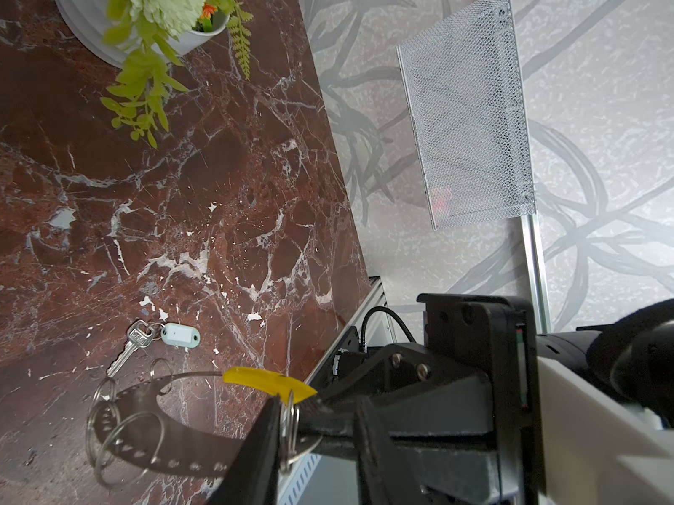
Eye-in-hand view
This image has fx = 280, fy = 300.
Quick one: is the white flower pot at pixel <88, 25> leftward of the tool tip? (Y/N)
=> Y
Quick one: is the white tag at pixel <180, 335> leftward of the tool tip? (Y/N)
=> Y
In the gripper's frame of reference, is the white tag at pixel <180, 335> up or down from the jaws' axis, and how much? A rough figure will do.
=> Down 0.14 meters
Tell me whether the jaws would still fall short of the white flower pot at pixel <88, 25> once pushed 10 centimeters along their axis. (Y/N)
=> Y
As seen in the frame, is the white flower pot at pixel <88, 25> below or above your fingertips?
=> Above
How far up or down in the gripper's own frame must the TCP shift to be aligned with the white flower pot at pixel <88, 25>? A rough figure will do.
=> Up 0.14 meters
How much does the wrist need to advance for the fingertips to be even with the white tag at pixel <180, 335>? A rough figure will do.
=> Approx. 0.19 meters
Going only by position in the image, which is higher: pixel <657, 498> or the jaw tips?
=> The jaw tips
